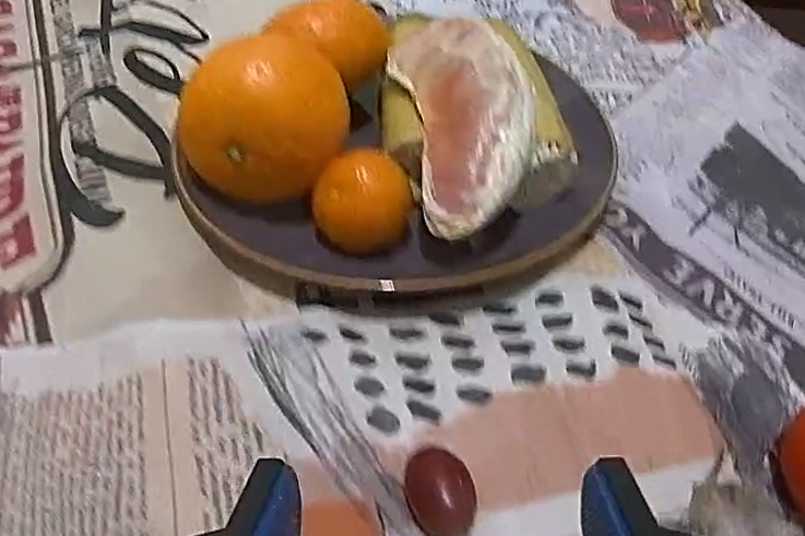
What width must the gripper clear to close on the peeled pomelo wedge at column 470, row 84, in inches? Something like 1.7 in.
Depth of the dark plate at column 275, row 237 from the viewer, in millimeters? Roughly 249 mm from the viewpoint.
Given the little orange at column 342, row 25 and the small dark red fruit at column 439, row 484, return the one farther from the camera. My answer is the little orange.
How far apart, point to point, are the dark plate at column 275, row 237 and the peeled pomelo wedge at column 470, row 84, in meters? About 0.094 m.
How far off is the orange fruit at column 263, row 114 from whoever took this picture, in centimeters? The camera is 22.5 cm from the orange fruit at column 263, row 114.
